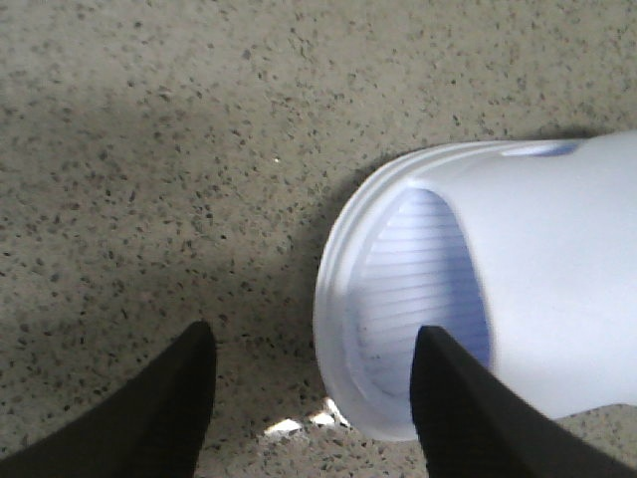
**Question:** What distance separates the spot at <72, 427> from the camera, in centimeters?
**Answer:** Around 7 centimeters.

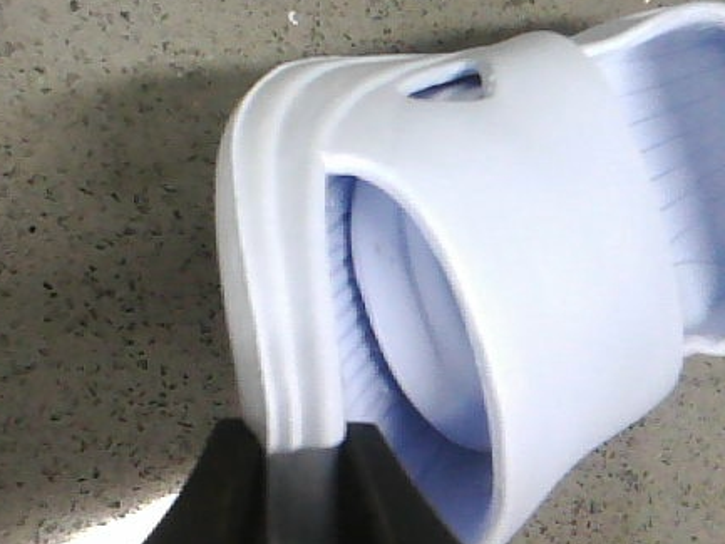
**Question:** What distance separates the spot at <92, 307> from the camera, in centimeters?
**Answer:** Around 21 centimeters.

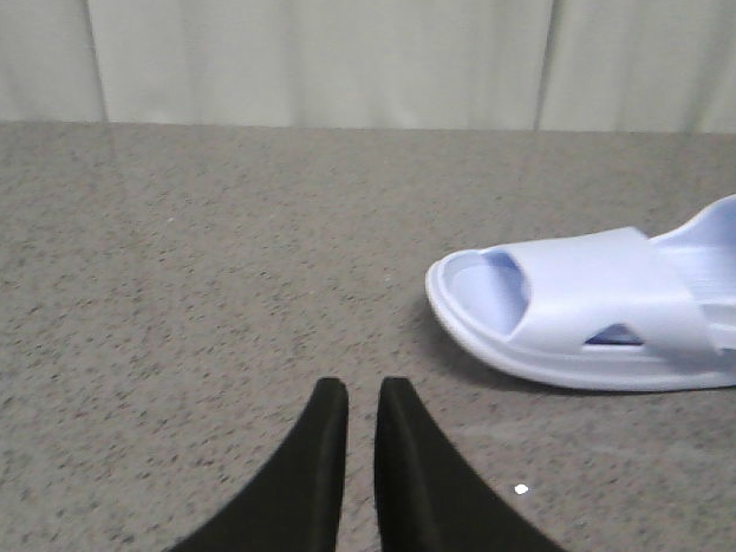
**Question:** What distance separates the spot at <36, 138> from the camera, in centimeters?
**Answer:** Around 52 centimeters.

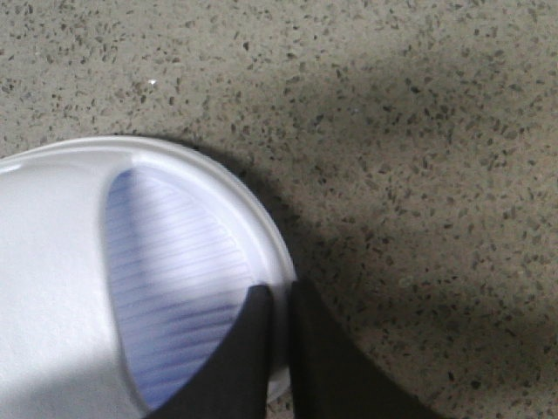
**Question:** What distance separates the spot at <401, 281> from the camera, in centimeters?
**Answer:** Around 14 centimeters.

